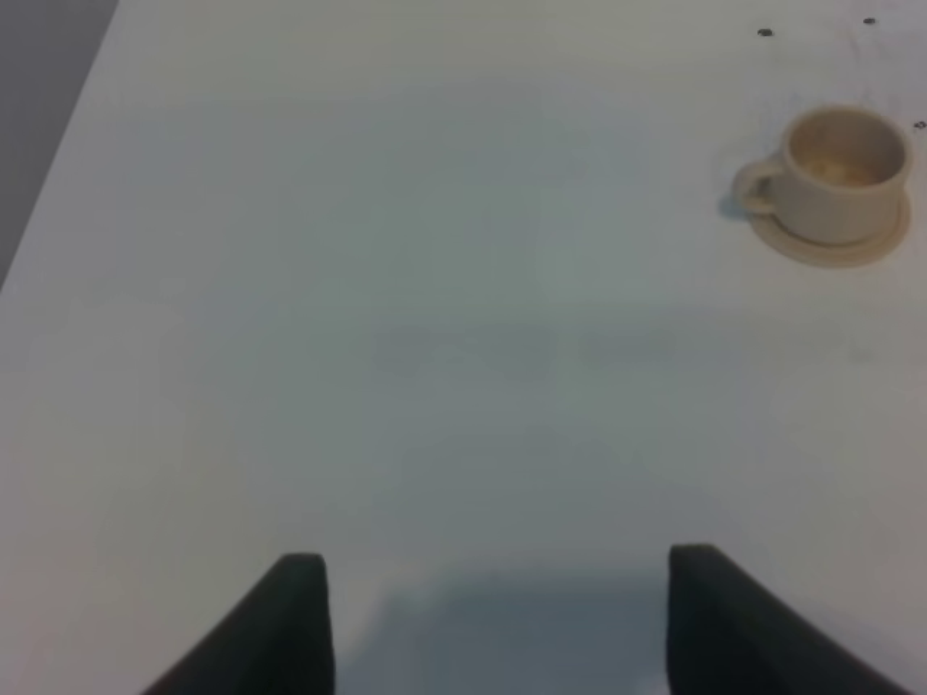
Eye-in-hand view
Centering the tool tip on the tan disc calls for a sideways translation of 14.1cm right.
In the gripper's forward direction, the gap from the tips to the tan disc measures 26.9cm.
